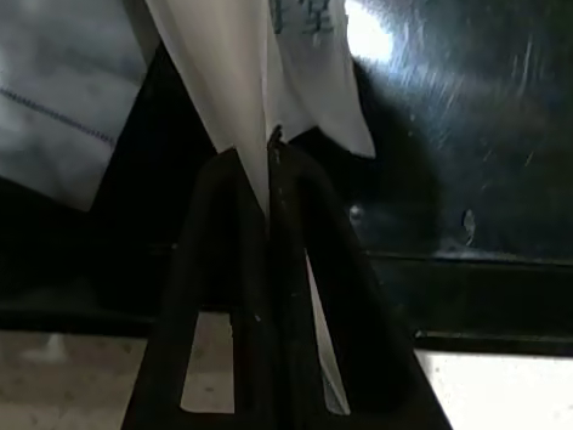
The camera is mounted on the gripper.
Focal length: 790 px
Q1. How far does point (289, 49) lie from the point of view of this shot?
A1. Roughly 14.8 cm from the viewpoint.

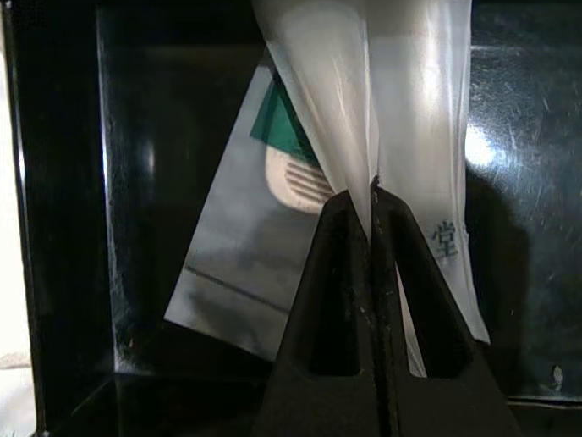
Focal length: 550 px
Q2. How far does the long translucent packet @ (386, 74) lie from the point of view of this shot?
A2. Roughly 13.9 cm from the viewpoint.

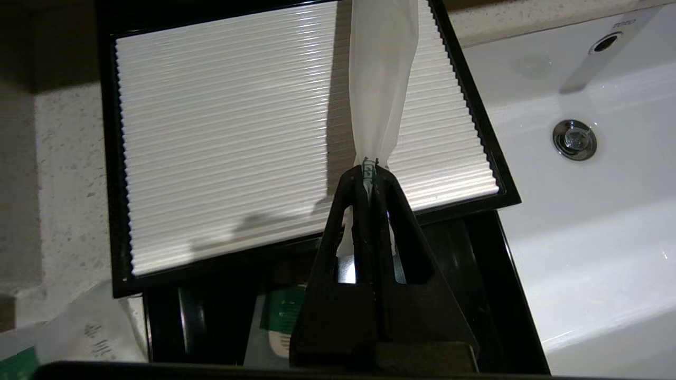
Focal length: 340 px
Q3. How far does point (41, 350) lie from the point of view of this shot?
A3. Roughly 19.1 cm from the viewpoint.

